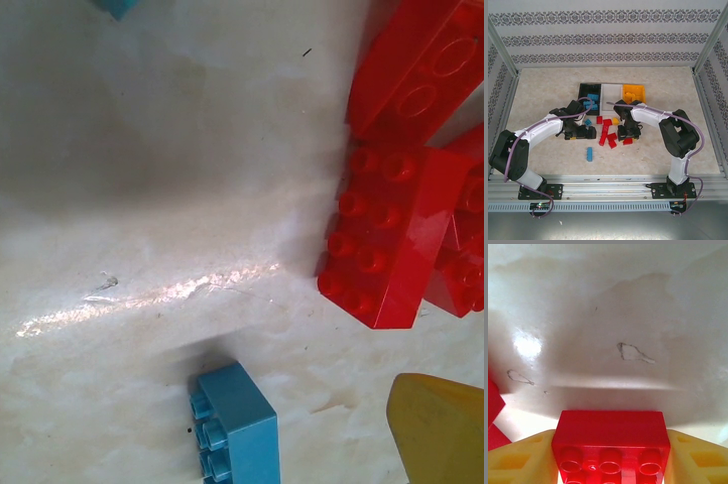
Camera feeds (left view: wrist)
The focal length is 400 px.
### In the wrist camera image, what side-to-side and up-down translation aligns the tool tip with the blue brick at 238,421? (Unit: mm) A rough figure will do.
right: 16, down: 43

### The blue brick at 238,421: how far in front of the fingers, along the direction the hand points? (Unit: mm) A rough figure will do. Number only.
27

